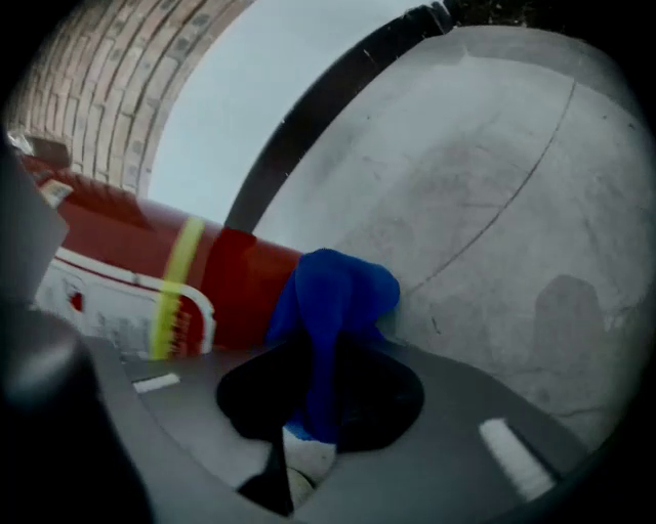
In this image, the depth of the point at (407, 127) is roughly 13.7 centimetres.
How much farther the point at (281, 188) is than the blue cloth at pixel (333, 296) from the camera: 27.0 centimetres.
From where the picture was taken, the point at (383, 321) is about 11.8 centimetres away.
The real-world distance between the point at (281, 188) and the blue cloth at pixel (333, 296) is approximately 35.6 centimetres.
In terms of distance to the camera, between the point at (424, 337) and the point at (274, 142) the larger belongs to the point at (274, 142).
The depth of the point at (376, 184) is 15.7 centimetres.
